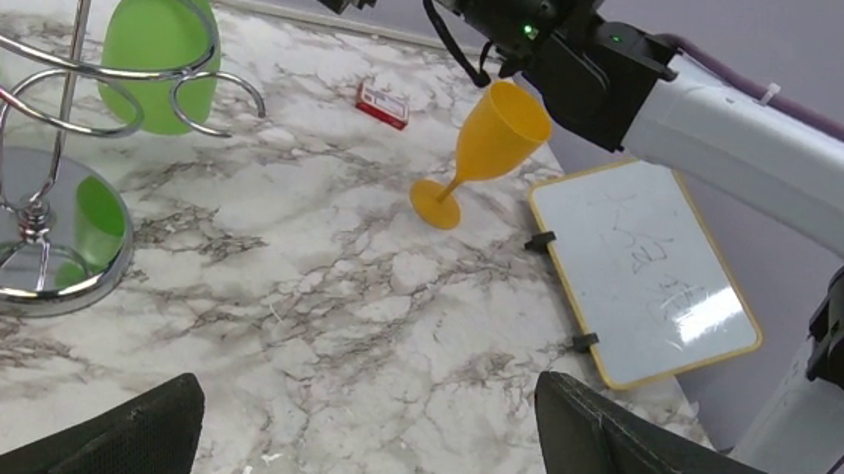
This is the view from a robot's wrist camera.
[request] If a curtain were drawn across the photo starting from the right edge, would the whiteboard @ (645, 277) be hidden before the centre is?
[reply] yes
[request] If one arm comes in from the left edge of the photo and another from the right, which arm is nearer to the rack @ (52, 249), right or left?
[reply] left
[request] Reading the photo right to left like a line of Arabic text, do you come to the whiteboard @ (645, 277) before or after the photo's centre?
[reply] before
